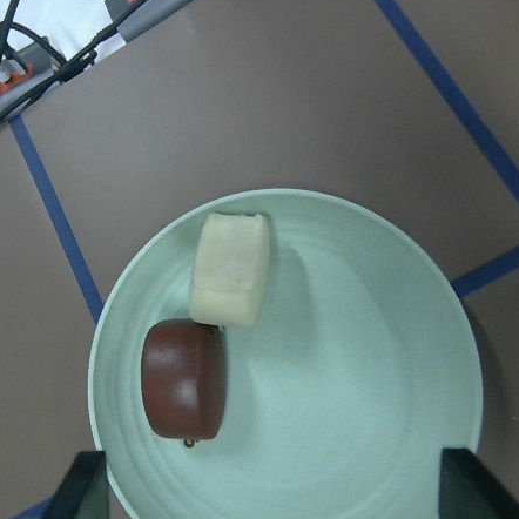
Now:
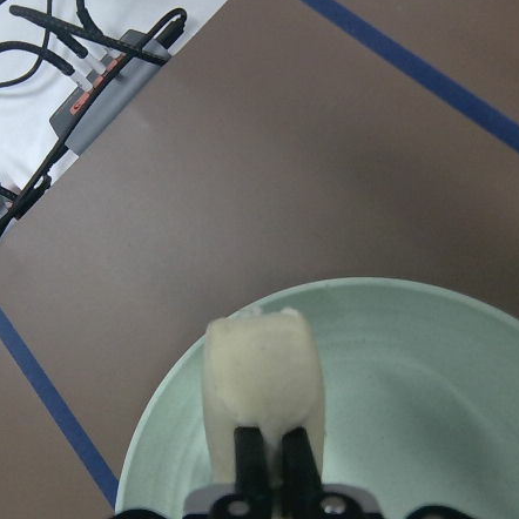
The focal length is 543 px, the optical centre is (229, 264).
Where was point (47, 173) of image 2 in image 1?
[94, 48]
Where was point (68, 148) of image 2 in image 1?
[118, 32]
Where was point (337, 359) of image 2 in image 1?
[291, 253]
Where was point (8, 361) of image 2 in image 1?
[34, 194]
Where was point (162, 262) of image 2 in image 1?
[177, 147]
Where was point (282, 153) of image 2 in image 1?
[295, 85]
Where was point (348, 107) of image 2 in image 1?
[357, 63]
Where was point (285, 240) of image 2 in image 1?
[278, 155]
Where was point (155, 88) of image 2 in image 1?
[208, 1]
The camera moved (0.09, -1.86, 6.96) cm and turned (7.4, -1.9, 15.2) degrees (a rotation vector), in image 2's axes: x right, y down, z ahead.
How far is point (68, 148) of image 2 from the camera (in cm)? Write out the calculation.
Match in image 1: (118, 32)
Lens distortion: small
With the camera's turn undone = (118, 32) rotated by (-7.4, 1.9, -15.2) degrees = (96, 144)
Shift in x = 96 − 68 = 28 px
Pixels from centre = 96 − 229 = -133 px
Depth = (focal length × move right − pixels from centre × move ahead) ÷ shift = (543 × 0.09 − (-133) × 6.96) ÷ 28 = (48.87 − (-925.68)) ÷ 28 = 974.55 ÷ 28 = 34.8 cm
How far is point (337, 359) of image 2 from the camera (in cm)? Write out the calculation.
Match in image 1: (291, 253)
Lens distortion: small
With the camera's turn undone = (291, 253) rotated by (-7.4, 1.9, -15.2) degrees = (314, 304)
Shift in y = 304 − 359 = -55 px
Pixels from centre = 304 − 264 = 40 px
Depth = (focal length × move down − pixels from centre × move ahead) ÷ shift = (543 × (-1.86) − 40 × 6.96) ÷ (-55) = (-1009.98 − 278.4) ÷ (-55) = -1288.38 ÷ (-55) = 23.4 cm
